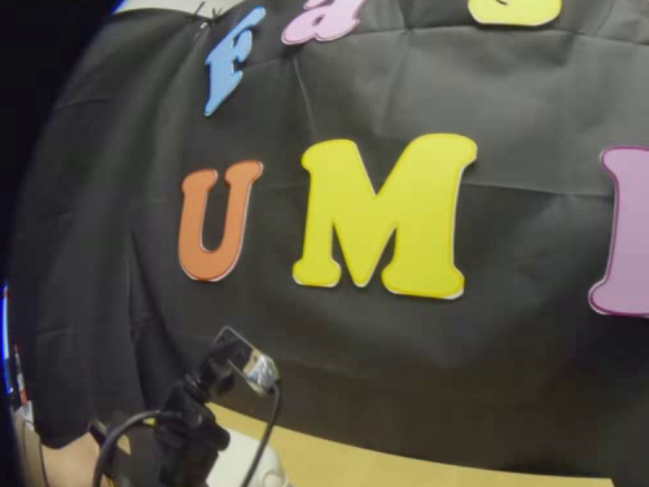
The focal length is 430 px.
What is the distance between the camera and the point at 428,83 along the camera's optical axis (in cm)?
71.7

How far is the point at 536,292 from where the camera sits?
0.568m

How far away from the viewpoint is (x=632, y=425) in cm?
50.9

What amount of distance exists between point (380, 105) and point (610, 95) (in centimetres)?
42.2

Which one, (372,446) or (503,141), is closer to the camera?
(503,141)

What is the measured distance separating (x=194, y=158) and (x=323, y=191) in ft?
1.600

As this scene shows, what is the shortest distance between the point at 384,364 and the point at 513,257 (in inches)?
12.36

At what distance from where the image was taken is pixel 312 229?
2.577 feet

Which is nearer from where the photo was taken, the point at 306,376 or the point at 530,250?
the point at 530,250

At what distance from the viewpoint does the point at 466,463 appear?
65.3 centimetres

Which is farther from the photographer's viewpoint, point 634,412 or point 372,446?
point 372,446

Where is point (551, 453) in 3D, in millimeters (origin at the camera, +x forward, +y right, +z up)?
(575, 401, -446)

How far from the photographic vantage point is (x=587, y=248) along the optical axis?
538 mm

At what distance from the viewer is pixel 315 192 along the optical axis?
0.791 m

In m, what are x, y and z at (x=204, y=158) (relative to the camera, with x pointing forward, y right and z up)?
(1.040, -0.339, 0.262)

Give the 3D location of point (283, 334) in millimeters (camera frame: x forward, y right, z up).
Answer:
(835, -92, -206)

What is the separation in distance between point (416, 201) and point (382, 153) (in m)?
0.128

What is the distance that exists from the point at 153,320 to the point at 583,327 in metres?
1.120

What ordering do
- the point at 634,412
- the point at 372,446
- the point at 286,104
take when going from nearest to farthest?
the point at 634,412 < the point at 372,446 < the point at 286,104

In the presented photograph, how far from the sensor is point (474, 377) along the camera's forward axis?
0.620 m

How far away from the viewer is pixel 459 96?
0.685m

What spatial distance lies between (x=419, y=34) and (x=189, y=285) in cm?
84.0

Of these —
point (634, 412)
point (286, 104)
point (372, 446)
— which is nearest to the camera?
point (634, 412)
